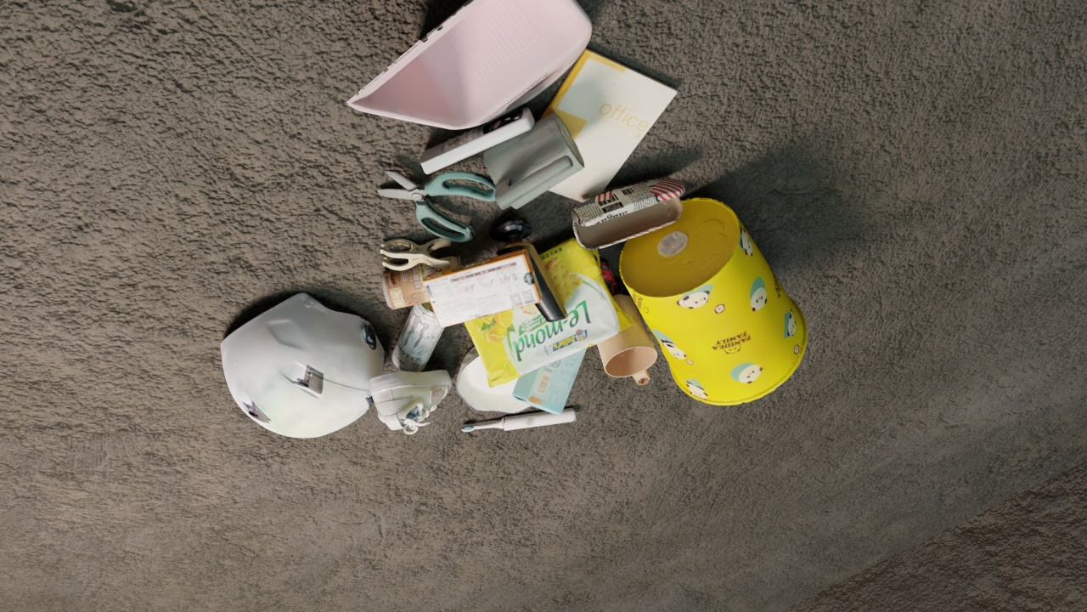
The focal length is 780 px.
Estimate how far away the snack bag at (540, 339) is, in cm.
117.8
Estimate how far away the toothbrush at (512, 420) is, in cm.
149.2
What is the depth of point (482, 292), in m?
1.075
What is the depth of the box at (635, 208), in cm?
108.7
